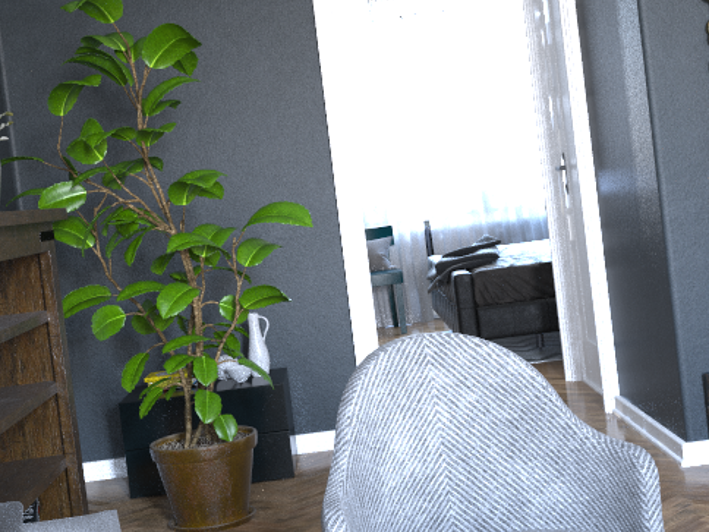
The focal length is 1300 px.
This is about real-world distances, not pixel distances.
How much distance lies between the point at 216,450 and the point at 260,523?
0.32 metres

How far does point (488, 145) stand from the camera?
10.2 m

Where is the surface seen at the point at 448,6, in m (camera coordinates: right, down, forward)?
(0.74, -2.04, 10.11)

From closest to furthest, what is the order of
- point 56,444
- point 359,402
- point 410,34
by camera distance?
point 359,402 < point 56,444 < point 410,34

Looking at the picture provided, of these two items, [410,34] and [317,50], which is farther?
[410,34]

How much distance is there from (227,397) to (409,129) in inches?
211

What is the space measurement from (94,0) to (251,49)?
1239 millimetres

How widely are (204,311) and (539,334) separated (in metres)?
2.79

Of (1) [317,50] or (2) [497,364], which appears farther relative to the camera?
(1) [317,50]

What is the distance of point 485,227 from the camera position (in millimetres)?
10255

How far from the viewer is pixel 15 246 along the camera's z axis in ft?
12.4

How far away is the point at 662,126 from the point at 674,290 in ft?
1.92

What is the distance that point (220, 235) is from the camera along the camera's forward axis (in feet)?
15.2

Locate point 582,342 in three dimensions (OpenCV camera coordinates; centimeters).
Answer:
(116, 39, 659)

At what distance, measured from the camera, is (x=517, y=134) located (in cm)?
1016

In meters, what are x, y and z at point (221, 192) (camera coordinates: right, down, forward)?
(-0.49, -0.27, 4.83)

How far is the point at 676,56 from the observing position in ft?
14.9

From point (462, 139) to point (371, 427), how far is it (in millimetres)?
7852

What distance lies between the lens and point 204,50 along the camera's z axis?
18.5ft

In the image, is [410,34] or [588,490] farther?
[410,34]

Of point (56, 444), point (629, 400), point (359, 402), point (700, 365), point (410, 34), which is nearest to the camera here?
point (359, 402)

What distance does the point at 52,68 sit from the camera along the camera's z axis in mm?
5626

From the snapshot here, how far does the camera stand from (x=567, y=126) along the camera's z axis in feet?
20.7
